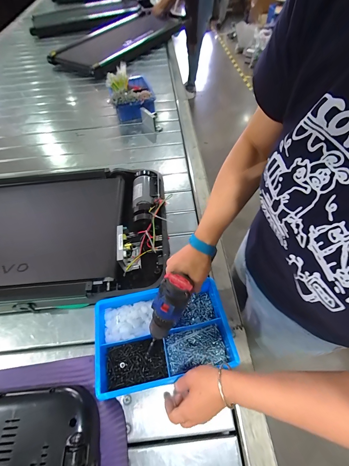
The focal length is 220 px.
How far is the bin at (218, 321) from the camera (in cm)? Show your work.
Endpoints: (94, 353), (228, 320)
Physical size ≈ 32.7 cm
Size in the image = √((228 - 94)² + (353 - 320)²) = 138 px
Distance from the camera = focal length × physical size / size in the image = 220 × 32.7 / 138 = 52.1 cm
